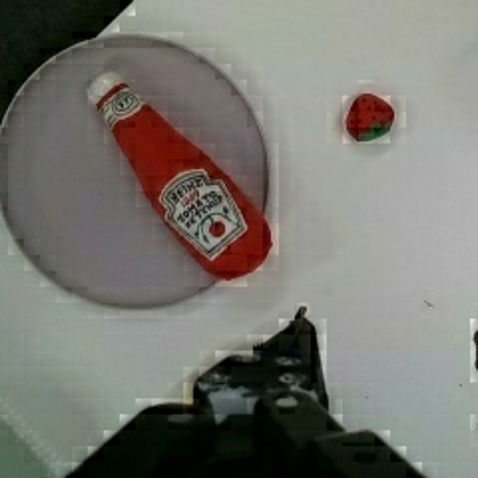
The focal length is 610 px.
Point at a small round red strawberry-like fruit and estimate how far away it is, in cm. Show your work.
Pixel: (369, 116)
Endpoints: (359, 141), (380, 98)
Size in pixels = √((380 - 359)² + (141 - 98)²) = 48 px
Actual size ≈ 4.3 cm
Depth = focal length × actual size / size in pixels = 610 × 4.3 / 48 = 54.6 cm
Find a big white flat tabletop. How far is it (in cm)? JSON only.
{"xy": [447, 230], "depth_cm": 56.4}
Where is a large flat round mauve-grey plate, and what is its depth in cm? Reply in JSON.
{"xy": [58, 239], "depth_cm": 53.3}
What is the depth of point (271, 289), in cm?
55.2
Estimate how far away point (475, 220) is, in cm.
56.8
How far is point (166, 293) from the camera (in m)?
0.541
